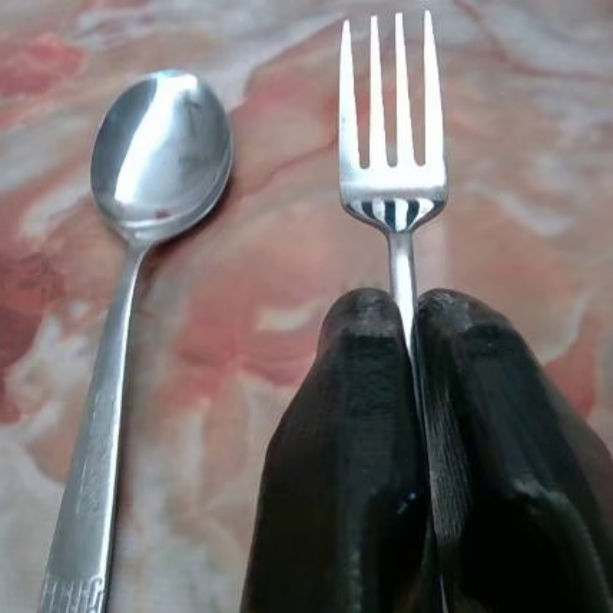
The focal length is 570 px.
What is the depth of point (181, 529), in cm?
13.1
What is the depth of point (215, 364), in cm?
14.3
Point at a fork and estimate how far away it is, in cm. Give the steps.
Position in the image: (397, 196)
Edges: (341, 201), (446, 198)
Apparent span = √((446 − 341)² + (201 − 198)²) = 105 px
Physical span ≈ 2.1 cm
Distance = focal length × physical span ÷ apparent span = 570 × 2.1 ÷ 105 = 11.4 cm
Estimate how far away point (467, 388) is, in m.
0.066
